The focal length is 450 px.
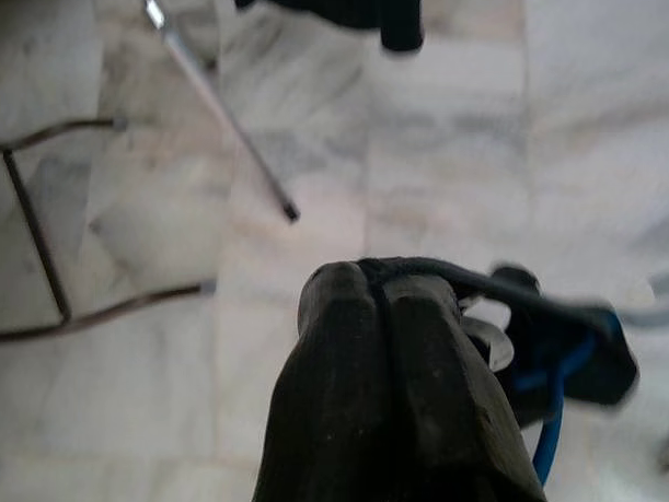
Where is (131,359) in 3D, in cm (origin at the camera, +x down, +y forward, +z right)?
(19.5, 79.2, -36.4)

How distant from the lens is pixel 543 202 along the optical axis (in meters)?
0.716

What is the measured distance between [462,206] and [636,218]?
0.872 feet

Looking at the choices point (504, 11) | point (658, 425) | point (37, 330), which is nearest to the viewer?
point (658, 425)

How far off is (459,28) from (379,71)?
6.95 inches

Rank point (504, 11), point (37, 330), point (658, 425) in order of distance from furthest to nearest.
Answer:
point (504, 11), point (37, 330), point (658, 425)

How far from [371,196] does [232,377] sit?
15.51 inches

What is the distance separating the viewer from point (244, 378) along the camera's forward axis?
738mm

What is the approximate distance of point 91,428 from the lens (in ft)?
2.557

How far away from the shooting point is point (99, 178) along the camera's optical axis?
0.908 meters

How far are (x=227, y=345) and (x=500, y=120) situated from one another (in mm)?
621

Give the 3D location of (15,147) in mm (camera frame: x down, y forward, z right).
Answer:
(-192, 817, -589)

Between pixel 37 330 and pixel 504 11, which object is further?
pixel 504 11

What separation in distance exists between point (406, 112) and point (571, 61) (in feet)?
1.011

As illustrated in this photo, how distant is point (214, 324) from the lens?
772mm

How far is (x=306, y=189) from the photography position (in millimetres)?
810

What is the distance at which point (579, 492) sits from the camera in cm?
56.6

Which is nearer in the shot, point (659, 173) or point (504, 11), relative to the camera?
point (659, 173)

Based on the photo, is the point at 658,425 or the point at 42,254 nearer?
the point at 658,425

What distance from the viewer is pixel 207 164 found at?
0.866 m

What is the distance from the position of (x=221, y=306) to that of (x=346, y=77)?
504mm

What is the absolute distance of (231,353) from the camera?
2.470 feet

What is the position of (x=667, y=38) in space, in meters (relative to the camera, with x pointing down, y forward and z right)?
(-0.381, 0.780, 0.596)
